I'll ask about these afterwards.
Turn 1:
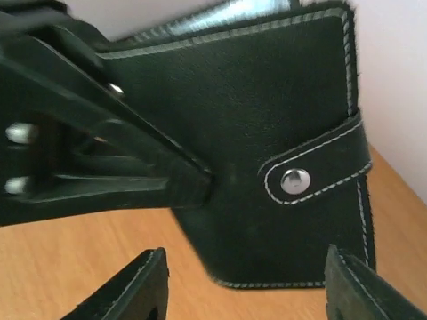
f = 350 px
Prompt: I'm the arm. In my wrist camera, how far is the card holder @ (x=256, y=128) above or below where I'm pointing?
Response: up: 2.6 cm

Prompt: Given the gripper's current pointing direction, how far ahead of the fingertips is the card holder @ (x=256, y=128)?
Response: 3.5 cm

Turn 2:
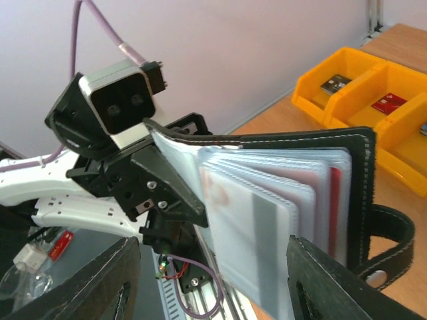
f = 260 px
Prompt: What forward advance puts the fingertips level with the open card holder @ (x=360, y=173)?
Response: 3.1 cm

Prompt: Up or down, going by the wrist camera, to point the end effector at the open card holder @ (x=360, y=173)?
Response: up

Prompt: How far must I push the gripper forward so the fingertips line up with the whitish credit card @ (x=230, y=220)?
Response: 3.8 cm

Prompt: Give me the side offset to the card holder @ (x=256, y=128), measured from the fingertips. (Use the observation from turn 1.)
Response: right: 0.3 cm

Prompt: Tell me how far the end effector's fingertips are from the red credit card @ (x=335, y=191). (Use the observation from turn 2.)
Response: 6.0 cm

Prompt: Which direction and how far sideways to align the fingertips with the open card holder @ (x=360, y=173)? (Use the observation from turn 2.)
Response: right: 6.6 cm

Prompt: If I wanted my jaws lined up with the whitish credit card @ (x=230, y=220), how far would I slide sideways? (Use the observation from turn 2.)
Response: right: 0.9 cm

